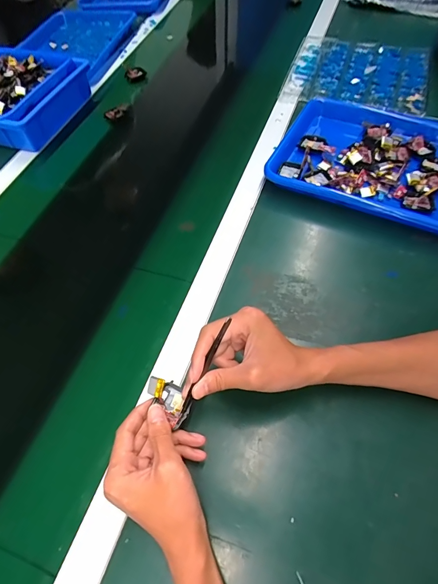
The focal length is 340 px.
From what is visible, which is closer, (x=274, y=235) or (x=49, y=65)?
(x=274, y=235)

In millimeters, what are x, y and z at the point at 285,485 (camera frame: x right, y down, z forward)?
(68, 201, 338)

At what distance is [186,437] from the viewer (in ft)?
1.084

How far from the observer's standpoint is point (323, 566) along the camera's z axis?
296 millimetres

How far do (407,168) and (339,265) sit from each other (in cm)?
22.1

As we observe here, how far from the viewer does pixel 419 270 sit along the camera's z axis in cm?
50.3

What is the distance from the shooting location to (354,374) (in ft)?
1.161

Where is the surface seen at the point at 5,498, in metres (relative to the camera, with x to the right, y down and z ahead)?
(-0.233, 0.226, 0.339)

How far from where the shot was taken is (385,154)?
61.4 cm

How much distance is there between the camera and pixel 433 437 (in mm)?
362

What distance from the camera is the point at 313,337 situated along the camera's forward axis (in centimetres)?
44.0

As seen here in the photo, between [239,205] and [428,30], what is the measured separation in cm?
73.1

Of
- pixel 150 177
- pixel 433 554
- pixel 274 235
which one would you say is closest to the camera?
pixel 433 554

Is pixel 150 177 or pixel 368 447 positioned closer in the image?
pixel 368 447

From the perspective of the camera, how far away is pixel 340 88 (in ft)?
2.556

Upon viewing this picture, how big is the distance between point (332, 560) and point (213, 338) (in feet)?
0.775

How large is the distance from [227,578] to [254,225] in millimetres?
439

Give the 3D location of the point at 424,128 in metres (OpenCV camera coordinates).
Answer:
(0.346, -0.270, 0.642)

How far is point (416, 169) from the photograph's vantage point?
1.961 feet

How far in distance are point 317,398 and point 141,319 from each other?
0.795 ft

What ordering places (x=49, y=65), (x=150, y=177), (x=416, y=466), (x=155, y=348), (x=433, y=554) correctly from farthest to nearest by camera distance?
(x=150, y=177) > (x=49, y=65) > (x=155, y=348) > (x=416, y=466) > (x=433, y=554)

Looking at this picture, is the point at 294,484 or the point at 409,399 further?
the point at 409,399

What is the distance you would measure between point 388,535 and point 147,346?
327 mm
